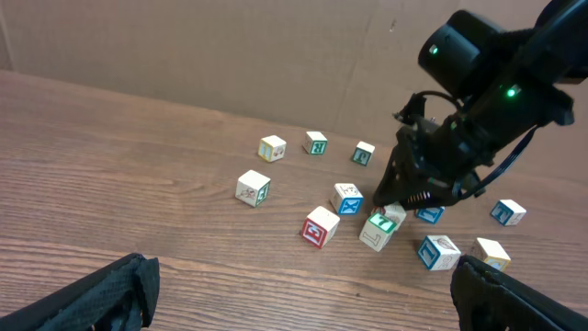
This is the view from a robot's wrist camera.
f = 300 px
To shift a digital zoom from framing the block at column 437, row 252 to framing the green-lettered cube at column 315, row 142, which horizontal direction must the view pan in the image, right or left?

left

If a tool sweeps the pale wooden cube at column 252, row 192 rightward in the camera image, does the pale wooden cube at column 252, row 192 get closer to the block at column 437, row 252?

yes

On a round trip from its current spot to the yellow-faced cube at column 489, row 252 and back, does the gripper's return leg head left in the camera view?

yes

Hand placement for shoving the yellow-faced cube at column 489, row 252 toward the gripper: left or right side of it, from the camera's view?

right

